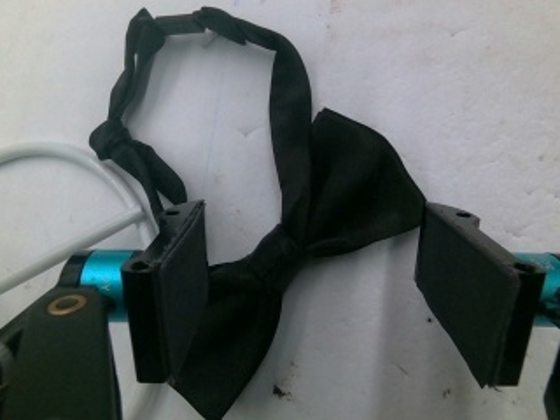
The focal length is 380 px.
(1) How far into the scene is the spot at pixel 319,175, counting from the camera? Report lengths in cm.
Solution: Roughly 11.5 centimetres.
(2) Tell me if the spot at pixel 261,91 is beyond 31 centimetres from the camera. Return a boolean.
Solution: False
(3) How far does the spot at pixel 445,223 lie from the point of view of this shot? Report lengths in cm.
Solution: Roughly 8.4 centimetres.
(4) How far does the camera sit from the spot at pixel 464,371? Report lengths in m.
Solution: Roughly 0.111 metres.
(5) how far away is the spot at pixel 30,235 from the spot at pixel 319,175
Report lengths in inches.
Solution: Roughly 4.9 inches.
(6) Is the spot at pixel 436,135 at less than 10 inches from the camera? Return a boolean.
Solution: True
